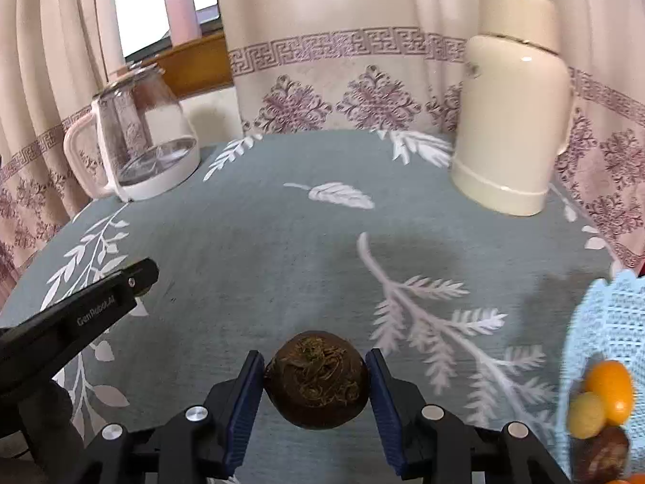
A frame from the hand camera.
> How wide must the gripper open to fit around the brown bulb? I need it in centimeters. Round it. Write numbers in words.
Four centimetres.
> I'd like the distance from the camera to the brown bulb. I need it in centimeters. Round it. Write numbers in words.
Ten centimetres.
